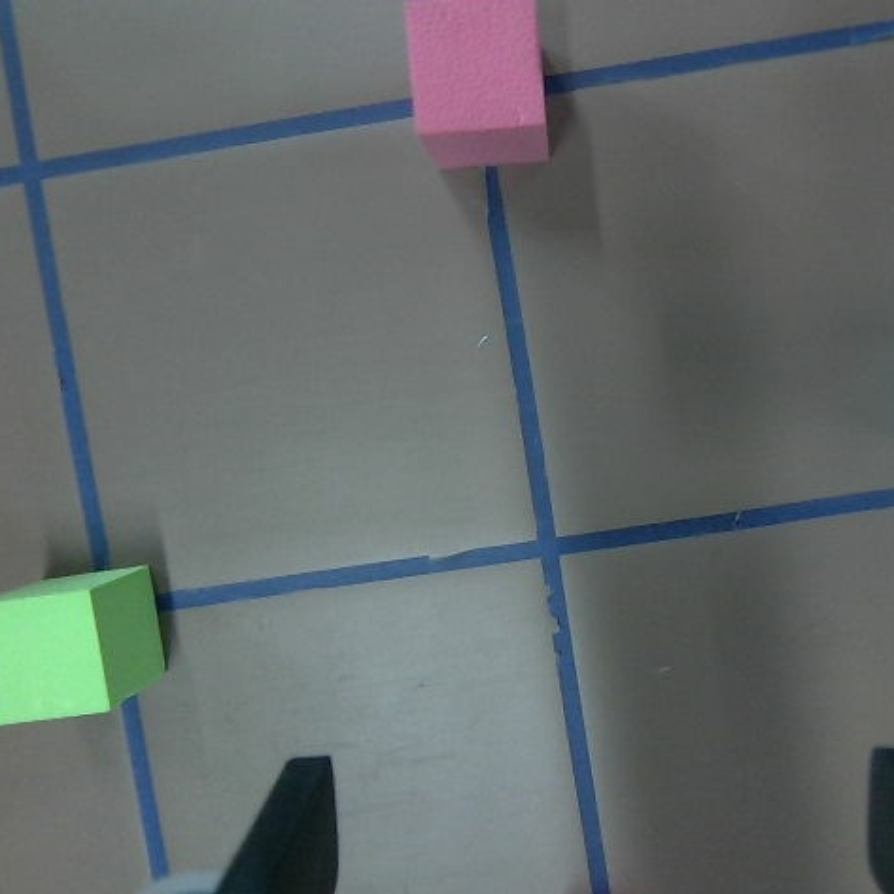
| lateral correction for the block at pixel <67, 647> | left |
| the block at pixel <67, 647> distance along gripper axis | 25.4 cm |
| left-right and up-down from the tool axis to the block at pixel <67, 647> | left 23.6 cm and down 6.3 cm |
